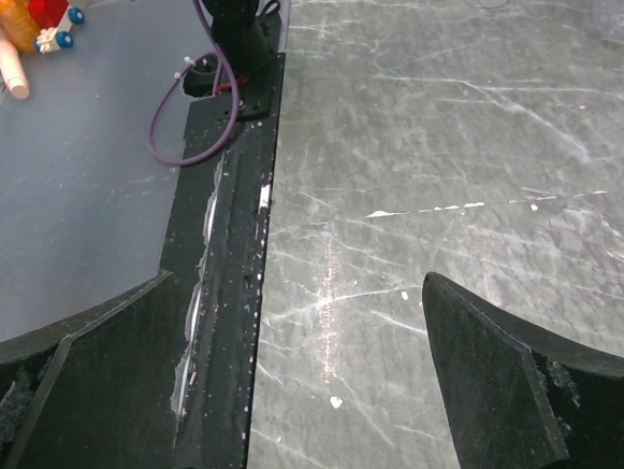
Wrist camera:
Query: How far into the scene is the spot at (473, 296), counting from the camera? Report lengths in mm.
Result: 119 mm
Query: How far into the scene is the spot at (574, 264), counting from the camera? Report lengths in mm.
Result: 344 mm
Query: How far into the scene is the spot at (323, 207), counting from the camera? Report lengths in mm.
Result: 435 mm
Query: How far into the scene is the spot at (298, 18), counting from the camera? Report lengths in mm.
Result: 602 mm
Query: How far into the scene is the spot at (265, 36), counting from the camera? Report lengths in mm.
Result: 583 mm
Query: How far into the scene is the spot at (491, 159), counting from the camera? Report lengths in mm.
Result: 411 mm
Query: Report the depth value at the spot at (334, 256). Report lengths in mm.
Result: 405 mm
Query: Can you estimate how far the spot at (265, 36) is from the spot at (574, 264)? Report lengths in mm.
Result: 475 mm
